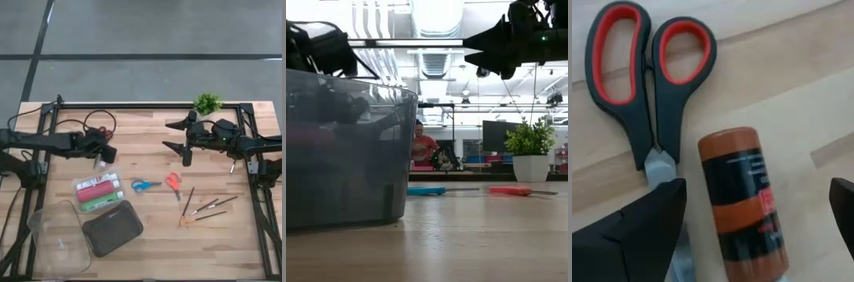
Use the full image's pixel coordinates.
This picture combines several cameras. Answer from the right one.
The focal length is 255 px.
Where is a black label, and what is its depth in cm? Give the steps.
Position in the image: (736, 177)
Edges: (707, 184), (764, 170)
Size in pixels = √((764 − 707)² + (184 − 170)²) = 59 px
True size ≈ 3.0 cm
Depth = focal length × true size / size in pixels = 255 × 3.0 / 59 = 13.0 cm
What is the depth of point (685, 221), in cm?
14.4
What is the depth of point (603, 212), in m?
0.136
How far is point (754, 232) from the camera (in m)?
0.120
